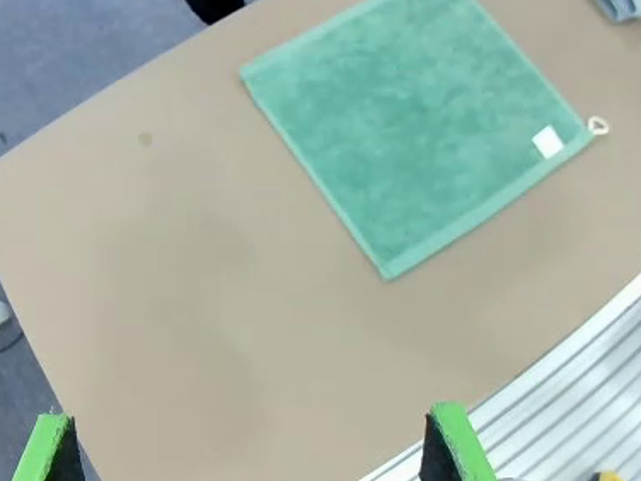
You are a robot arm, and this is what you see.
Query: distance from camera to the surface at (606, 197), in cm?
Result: 75.0
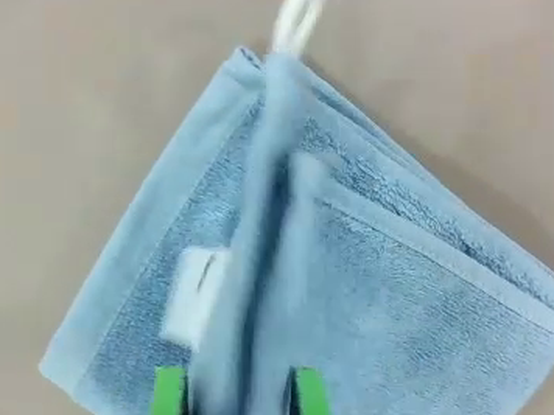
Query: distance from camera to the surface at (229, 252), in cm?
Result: 19.9
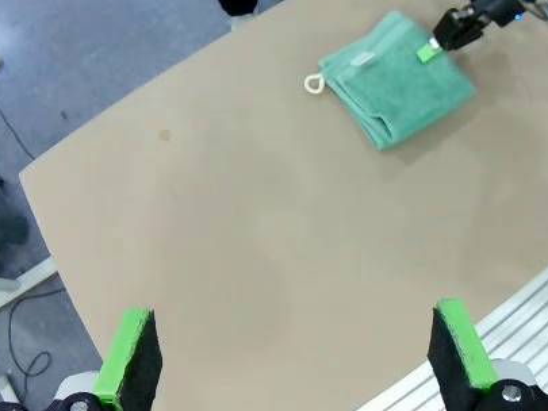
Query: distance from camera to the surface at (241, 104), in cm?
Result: 75.3
